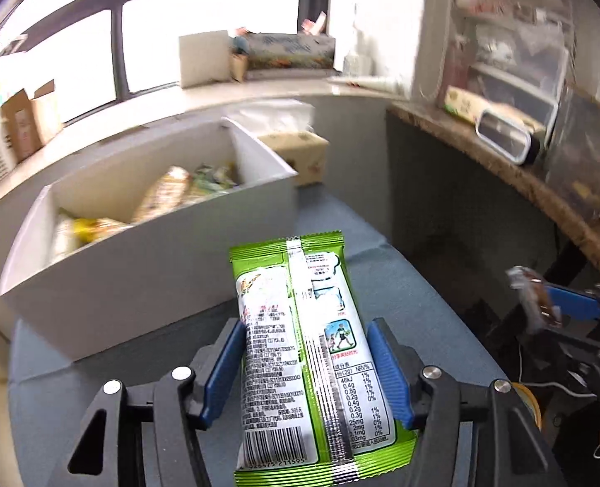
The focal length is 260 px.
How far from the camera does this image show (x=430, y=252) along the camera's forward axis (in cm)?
116.9

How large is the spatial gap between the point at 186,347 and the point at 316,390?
167mm

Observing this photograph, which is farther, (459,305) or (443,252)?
(443,252)

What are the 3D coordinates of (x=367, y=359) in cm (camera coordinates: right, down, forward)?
(3.1, 5.3, 10.5)

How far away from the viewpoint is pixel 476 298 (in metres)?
0.970

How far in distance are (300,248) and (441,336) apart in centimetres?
18.8

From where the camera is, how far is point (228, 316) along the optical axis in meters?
0.239

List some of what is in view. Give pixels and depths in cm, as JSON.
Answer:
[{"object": "white box", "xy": [147, 268], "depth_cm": 17.5}, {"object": "green snack packet", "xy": [308, 355], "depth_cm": 10.6}]

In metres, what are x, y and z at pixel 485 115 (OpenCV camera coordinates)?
(0.366, -0.265, 0.362)

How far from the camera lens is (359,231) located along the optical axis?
337 millimetres

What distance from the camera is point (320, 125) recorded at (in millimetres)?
498

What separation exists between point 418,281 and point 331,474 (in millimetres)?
255

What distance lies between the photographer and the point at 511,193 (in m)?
0.796

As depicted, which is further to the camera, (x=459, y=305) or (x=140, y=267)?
(x=459, y=305)

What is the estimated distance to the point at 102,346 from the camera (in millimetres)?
189

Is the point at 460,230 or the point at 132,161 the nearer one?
the point at 132,161

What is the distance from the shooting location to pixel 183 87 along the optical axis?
1.972 ft

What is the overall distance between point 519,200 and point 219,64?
1.231 metres
